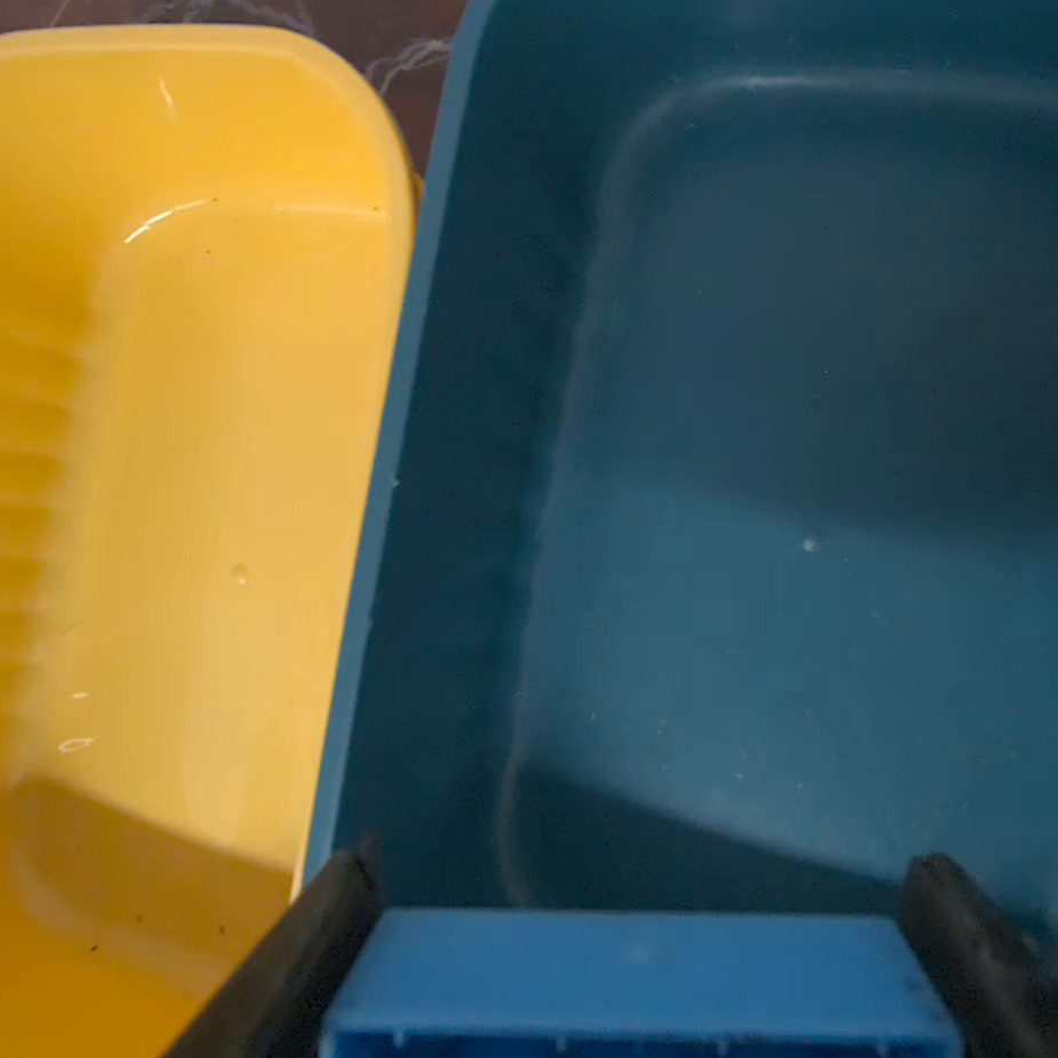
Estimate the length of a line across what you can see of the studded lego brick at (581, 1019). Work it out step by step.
True size ≈ 6.0 cm
Endpoints: (329, 1019), (949, 1019)
Size in pixels = 949 − 329 = 620 px
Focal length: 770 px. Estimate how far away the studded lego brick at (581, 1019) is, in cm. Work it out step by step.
Distance = focal length × true size / size in pixels = 770 × 6.0 / 620 = 7.5 cm
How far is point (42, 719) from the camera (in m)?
0.244
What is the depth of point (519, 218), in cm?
17.4
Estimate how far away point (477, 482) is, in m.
0.172
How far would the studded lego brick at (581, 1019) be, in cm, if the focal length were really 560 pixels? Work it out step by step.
Distance = focal length × true size / size in pixels = 560 × 6.0 / 620 = 5.4 cm
